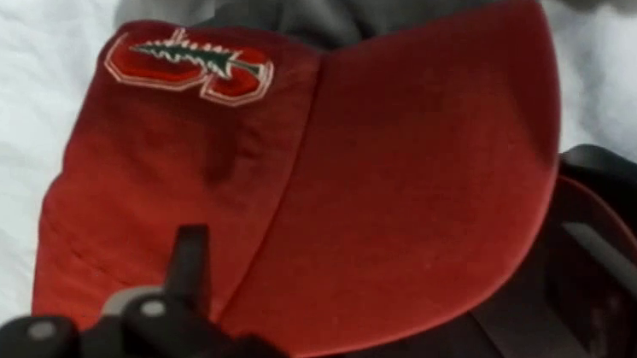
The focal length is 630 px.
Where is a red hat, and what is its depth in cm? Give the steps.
Position in the image: (359, 158)
Edges: (44, 200), (555, 168)
Size in the image = √((555 − 44)² + (200 − 168)²) = 512 px
Actual size ≈ 15.5 cm
Depth = focal length × actual size / size in the image = 630 × 15.5 / 512 = 19.1 cm
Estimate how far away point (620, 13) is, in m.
0.22
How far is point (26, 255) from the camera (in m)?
0.48
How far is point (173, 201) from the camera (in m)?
0.19
